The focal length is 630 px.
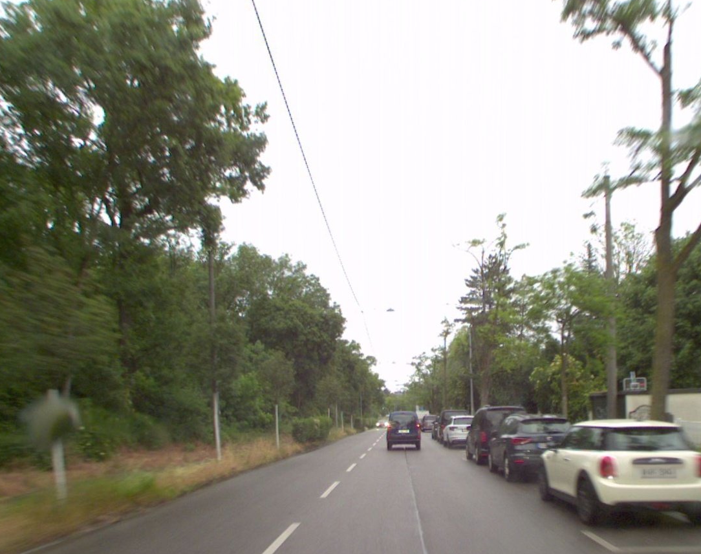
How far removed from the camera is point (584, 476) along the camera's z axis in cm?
806

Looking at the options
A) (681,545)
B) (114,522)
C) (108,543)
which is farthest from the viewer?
(114,522)

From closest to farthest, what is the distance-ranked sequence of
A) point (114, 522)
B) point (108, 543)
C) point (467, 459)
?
1. point (108, 543)
2. point (114, 522)
3. point (467, 459)

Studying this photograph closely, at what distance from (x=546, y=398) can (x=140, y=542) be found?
29227 mm

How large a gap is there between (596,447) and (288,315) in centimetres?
5793

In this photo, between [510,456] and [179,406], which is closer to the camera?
[510,456]

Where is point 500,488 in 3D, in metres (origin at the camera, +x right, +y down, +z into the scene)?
(3.11, 4.24, 12.08)

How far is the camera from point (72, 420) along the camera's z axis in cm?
2309

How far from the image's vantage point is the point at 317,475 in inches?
642

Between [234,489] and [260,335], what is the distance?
52523mm

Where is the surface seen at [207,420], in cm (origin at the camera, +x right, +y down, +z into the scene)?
(-912, 919, 4001)

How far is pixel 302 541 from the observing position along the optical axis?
7190 millimetres

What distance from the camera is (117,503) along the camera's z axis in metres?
10.8

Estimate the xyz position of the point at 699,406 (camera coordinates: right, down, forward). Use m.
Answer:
(13.08, 4.69, 22.15)

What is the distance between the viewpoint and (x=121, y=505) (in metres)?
10.8

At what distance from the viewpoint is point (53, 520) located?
895cm

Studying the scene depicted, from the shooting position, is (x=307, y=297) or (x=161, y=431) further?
(x=307, y=297)

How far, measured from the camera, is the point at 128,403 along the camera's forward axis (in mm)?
28331

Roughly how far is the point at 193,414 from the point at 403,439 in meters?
13.3

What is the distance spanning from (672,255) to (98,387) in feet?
73.9

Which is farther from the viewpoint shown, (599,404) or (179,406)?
(179,406)

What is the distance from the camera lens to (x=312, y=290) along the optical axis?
7745 cm

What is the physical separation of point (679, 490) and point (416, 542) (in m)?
3.61
